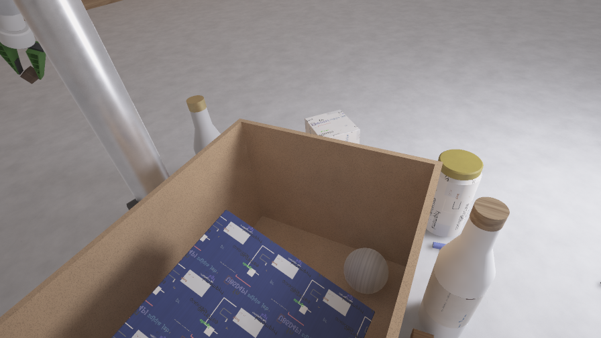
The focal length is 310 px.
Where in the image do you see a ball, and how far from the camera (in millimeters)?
[365, 270], 440 millimeters

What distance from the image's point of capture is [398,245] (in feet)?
1.591

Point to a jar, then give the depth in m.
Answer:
(454, 191), 0.476 m

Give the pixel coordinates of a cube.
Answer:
(29, 75)

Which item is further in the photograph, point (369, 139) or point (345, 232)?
point (369, 139)

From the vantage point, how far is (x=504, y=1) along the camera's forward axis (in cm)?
171.2

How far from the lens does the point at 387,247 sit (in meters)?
0.499

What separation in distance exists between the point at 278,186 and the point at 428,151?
1.343 feet

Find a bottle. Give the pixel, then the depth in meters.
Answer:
(463, 271), 0.331 meters

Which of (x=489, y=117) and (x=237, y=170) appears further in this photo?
(x=489, y=117)

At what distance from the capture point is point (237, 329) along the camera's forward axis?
0.940 ft

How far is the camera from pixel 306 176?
1.596 feet

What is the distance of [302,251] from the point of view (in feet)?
1.787

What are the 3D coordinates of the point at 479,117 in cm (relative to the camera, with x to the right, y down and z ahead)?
(48.3, -13.9, 83.6)

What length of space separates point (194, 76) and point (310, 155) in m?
0.945

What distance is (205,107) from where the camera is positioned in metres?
0.535

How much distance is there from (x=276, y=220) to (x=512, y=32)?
137.9 centimetres

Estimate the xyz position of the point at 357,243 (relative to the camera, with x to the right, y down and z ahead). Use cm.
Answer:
(9.7, 12.7, 52.9)

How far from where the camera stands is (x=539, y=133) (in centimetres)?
76.3

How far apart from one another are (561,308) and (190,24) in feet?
6.708

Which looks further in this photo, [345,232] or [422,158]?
[345,232]
